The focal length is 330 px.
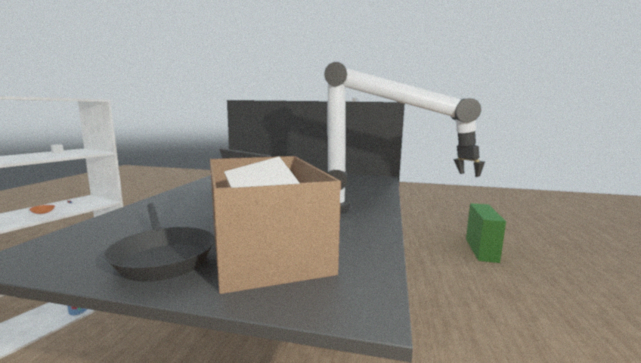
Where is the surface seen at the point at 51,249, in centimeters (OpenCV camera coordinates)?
(-70.4, 17.9, 85.8)

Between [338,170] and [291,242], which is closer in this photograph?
[291,242]

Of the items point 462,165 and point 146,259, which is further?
point 462,165

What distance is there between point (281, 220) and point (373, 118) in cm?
127.4

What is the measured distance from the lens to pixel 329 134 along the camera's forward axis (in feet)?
3.821

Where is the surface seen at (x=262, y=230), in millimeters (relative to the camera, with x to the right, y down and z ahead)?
(-118, 100, 672)

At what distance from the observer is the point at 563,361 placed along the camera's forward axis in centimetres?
150.3

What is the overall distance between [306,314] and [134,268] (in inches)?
14.67

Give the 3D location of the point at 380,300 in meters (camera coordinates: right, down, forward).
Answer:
(0.120, 0.238, 0.655)

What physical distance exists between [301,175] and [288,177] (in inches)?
6.63

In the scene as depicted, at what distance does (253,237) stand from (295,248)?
0.096 meters

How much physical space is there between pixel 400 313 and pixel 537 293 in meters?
1.937

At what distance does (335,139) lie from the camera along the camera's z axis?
1.154m

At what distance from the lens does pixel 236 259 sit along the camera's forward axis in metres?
0.667

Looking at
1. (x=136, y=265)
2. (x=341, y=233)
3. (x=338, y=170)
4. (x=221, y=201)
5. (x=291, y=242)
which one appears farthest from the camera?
(x=338, y=170)

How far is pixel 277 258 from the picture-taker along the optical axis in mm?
695

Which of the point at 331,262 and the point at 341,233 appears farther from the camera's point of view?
the point at 341,233

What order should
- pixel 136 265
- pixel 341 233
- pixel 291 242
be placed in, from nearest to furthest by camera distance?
pixel 291 242 → pixel 136 265 → pixel 341 233

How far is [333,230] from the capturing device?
0.726 metres

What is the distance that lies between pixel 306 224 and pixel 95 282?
47.0 centimetres

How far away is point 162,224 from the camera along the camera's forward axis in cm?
105.8

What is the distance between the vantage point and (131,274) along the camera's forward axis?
69.6cm

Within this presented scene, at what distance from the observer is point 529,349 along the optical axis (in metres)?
1.576
